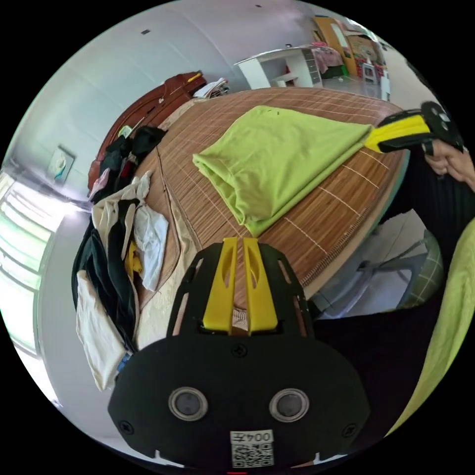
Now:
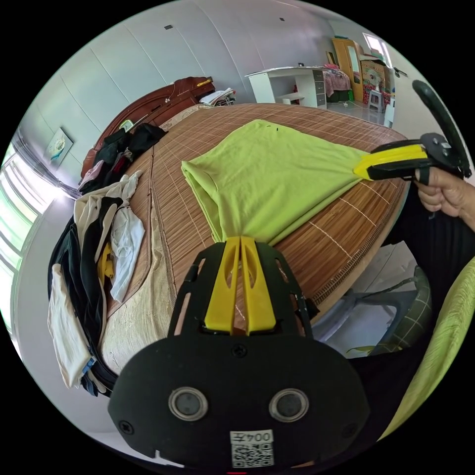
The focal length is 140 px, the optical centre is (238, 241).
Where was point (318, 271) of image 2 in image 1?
[333, 228]
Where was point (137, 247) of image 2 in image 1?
[163, 238]
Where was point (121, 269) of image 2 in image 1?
[150, 261]
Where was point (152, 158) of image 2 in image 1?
[159, 157]
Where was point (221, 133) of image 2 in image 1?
[223, 123]
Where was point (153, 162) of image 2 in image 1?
[161, 161]
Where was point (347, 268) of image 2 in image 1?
[357, 224]
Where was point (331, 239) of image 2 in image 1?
[340, 201]
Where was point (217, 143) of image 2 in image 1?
[222, 133]
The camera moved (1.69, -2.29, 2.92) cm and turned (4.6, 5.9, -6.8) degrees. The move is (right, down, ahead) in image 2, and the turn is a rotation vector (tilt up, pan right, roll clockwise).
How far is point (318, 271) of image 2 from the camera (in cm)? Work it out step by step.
Match in image 1: (333, 228)
Lens distortion: too large to triangulate
Estimated depth ≈ 13.8 cm
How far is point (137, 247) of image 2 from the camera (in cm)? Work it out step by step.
Match in image 1: (163, 238)
Lens distortion: too large to triangulate
Estimated depth ≈ 30.5 cm
